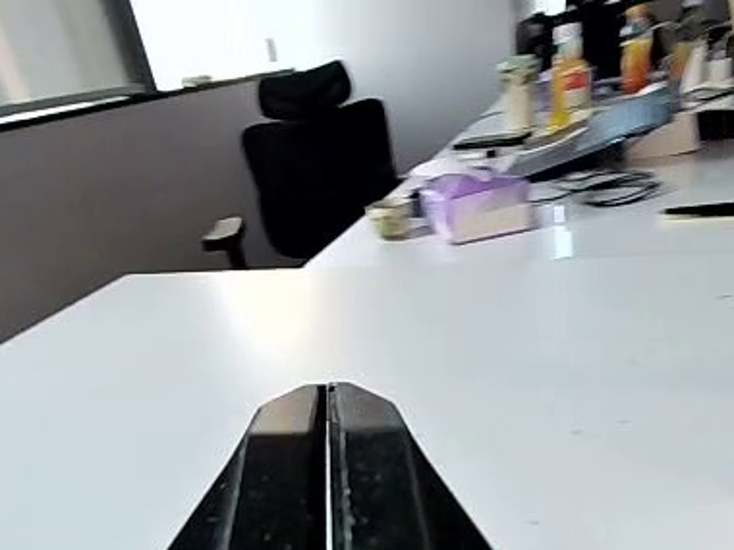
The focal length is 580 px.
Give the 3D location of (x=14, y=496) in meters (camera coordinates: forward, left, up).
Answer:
(0.344, 0.228, -0.142)

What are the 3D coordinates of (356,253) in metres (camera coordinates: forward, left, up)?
(0.726, 0.014, 0.024)

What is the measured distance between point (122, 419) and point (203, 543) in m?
0.405

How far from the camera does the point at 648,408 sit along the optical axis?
35.0cm

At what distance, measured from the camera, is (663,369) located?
388mm

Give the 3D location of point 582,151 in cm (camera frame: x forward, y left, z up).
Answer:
(88.8, -29.7, 16.7)

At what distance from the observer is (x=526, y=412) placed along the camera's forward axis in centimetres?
36.1

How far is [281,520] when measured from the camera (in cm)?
6.1

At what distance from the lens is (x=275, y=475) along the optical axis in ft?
0.222

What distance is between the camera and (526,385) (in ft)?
1.282

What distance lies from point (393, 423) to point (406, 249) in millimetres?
639

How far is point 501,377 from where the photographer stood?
15.98 inches

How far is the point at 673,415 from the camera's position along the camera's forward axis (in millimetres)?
341

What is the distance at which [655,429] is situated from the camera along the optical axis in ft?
1.087
